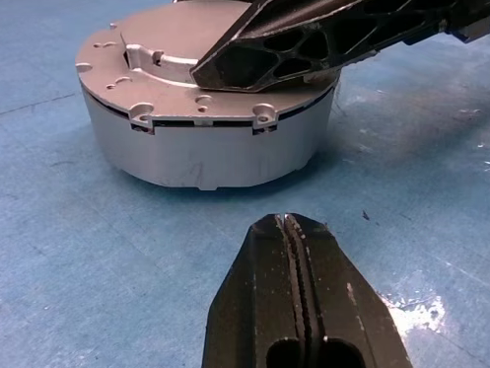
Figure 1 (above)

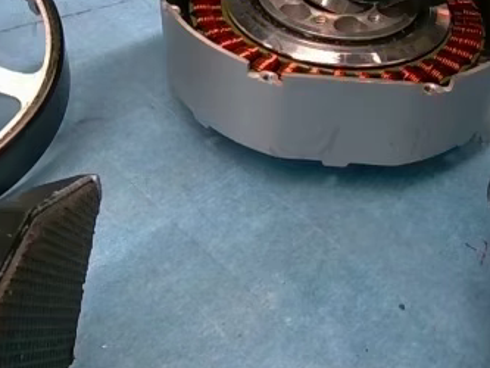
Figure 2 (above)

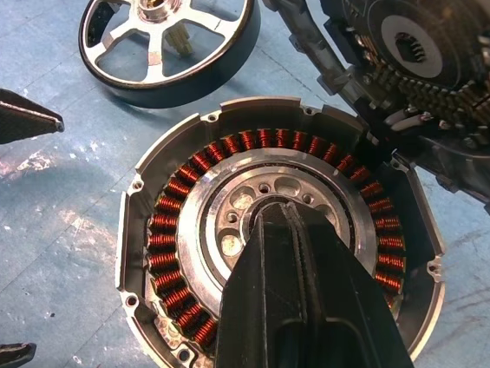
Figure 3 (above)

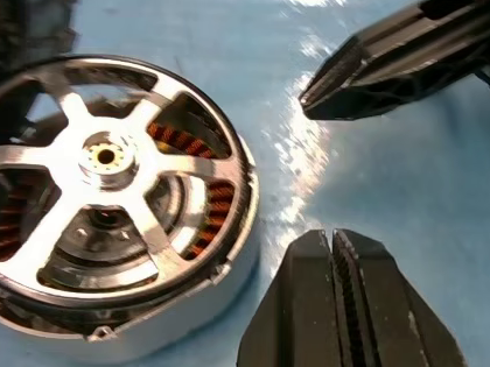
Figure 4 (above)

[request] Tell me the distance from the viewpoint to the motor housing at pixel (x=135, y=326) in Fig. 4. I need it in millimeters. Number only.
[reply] 128
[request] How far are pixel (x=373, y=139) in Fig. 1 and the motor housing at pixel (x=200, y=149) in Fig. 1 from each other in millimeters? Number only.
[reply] 83
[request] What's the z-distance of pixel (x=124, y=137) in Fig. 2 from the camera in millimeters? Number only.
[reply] 153
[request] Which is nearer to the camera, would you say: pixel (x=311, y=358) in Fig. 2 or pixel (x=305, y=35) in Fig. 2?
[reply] pixel (x=311, y=358) in Fig. 2
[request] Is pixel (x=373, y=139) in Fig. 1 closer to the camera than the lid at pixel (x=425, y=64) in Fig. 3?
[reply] no
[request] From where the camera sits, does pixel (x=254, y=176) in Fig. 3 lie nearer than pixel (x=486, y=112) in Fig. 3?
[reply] no
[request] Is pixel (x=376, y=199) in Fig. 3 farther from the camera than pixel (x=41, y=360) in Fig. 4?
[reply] no
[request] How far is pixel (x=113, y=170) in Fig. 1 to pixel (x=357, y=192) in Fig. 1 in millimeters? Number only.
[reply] 91
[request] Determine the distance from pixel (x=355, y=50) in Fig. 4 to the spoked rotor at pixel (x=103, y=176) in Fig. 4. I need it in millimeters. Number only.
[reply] 88
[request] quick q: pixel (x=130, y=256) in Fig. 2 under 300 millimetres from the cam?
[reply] yes
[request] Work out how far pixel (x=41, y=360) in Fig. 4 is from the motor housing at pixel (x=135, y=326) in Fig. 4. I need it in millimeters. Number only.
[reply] 46
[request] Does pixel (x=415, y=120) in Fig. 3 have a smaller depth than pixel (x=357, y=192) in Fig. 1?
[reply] yes
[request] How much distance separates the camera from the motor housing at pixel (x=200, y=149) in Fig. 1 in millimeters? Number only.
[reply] 116
